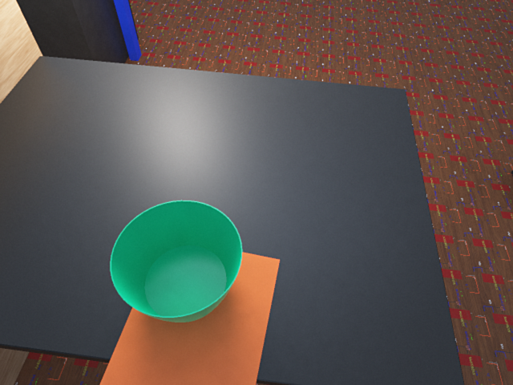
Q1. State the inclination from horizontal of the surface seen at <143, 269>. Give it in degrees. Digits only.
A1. 72

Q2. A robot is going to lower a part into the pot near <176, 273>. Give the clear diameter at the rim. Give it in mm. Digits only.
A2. 219

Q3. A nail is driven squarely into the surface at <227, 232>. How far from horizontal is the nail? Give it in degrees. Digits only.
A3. 14

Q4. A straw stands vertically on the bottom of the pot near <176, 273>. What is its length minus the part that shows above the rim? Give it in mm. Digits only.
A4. 115

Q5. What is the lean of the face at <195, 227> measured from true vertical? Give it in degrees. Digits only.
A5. 16

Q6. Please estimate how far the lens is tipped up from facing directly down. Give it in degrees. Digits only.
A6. 37

